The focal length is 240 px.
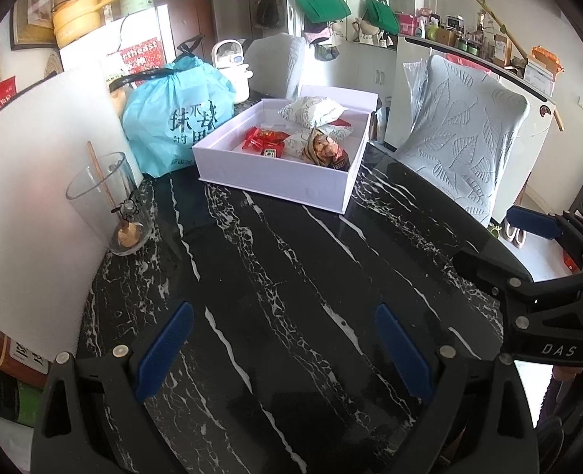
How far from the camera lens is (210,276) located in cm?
23.4

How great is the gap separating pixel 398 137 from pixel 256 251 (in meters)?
1.870

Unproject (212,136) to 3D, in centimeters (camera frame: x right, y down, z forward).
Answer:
(-12.3, -15.7, 33.0)

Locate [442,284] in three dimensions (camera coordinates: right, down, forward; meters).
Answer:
(0.165, 0.052, 0.216)

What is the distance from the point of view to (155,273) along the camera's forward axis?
23.6cm

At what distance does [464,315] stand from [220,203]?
32.7 centimetres

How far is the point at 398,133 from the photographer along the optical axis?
1.639 meters

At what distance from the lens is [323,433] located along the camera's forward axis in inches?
5.34

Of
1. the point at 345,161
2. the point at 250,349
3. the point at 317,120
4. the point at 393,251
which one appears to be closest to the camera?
the point at 250,349

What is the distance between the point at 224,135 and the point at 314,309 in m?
0.307

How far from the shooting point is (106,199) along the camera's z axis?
0.606 ft

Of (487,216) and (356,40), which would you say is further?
(356,40)

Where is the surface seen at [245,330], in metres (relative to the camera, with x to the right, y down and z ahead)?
(-0.041, 0.084, 0.197)

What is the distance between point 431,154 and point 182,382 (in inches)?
38.10

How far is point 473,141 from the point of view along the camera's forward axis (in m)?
0.628

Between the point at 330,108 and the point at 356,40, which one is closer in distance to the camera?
the point at 330,108

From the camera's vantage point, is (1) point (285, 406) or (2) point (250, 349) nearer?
(1) point (285, 406)

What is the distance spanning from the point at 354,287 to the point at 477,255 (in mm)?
133

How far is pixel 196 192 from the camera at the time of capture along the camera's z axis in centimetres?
32.6

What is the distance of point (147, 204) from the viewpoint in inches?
12.43

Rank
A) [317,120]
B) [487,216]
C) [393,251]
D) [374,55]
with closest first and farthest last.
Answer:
1. [393,251]
2. [317,120]
3. [487,216]
4. [374,55]

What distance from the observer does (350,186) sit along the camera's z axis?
279 mm
